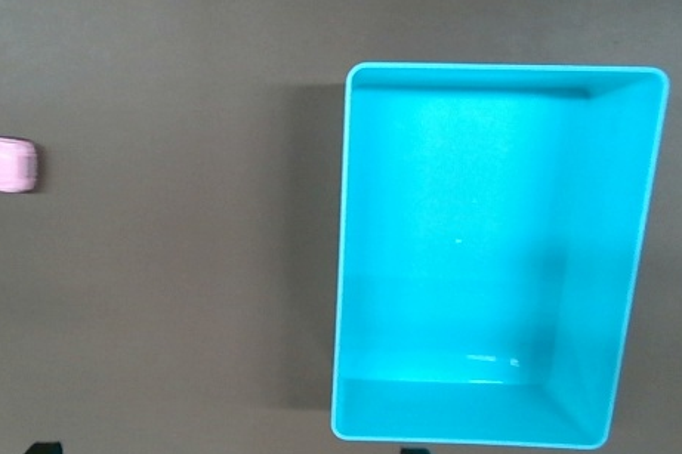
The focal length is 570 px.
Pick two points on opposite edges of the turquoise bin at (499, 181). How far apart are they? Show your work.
Actual size ≈ 25.4 cm
Edges: (340, 247), (639, 260)
Size in pixels = √((639 - 340)² + (260 - 247)²) = 299 px
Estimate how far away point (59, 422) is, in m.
0.634
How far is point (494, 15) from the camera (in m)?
0.512
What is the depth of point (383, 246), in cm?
56.6
